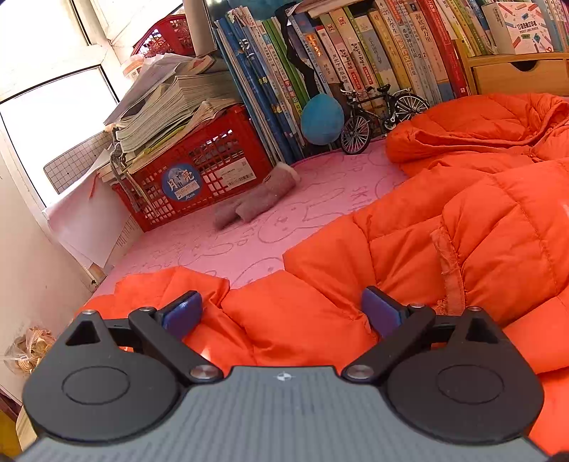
Q: how far away is the orange puffer jacket at (x=462, y=227) from the camera in this shot
Measure in inches. Roughly is fine. Number only.
A: 5
Q: how far away is the point at (x=90, y=249) from the camera in this shot
Measure in inches. Roughly is fine. Number only.
A: 17
Q: how far away is the red crate at (x=199, y=171) from the camera in this shot
Measure in inches. Roughly is fine. Number only.
A: 18
Q: how far away is the point at (x=431, y=118) from the camera in this shot
Measure in inches. Roughly is fine. Number only.
A: 11
Q: how far away is the blue ball at (x=322, y=119) from the camera in this shot
Measure in inches. Roughly is fine. Number only.
A: 14
Q: how far away is the pink mat at (x=228, y=245) from the camera in this shot
Measure in inches. Roughly is fine. Number only.
A: 12
Q: Tell me how far into the scene the grey rolled cloth at (x=256, y=199) sits, measured from the camera. Measure in inches. Roughly is fine. Number only.
A: 14
Q: The toy bicycle at (x=382, y=116) is less than 11 inches from camera, true? (yes/no)
A: no
